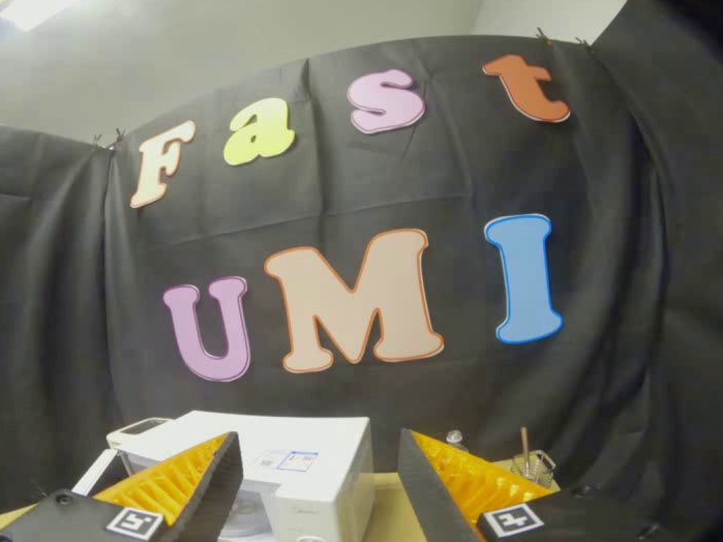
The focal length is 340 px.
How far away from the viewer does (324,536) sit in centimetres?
28.6

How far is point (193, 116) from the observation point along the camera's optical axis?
87.6 centimetres

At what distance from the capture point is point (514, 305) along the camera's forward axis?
65.4 cm

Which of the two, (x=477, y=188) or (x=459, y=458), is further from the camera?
(x=477, y=188)

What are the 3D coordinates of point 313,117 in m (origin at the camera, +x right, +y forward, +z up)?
(-0.113, 0.788, 0.463)

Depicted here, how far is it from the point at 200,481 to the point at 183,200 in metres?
0.929

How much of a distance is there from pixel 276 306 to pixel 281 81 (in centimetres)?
74.6

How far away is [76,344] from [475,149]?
51.30 inches

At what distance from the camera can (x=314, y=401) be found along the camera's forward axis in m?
0.706

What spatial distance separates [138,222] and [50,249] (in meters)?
0.336

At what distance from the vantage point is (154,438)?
1.434ft

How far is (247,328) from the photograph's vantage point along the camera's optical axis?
74.5cm

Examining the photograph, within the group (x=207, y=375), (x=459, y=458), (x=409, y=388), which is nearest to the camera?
(x=459, y=458)

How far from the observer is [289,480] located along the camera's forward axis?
333mm

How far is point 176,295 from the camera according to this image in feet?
2.619

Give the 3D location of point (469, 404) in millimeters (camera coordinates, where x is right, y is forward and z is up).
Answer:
(246, 655, -327)

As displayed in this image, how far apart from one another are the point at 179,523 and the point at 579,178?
88.5 cm

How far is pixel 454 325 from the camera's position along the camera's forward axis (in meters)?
0.670

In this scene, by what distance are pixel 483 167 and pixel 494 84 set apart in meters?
0.309

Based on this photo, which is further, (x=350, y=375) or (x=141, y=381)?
(x=141, y=381)

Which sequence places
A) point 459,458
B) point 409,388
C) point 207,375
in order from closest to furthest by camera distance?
point 459,458
point 409,388
point 207,375

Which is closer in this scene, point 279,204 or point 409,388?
point 409,388

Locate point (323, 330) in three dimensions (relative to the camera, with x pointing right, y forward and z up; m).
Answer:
(-0.082, 0.708, -0.147)
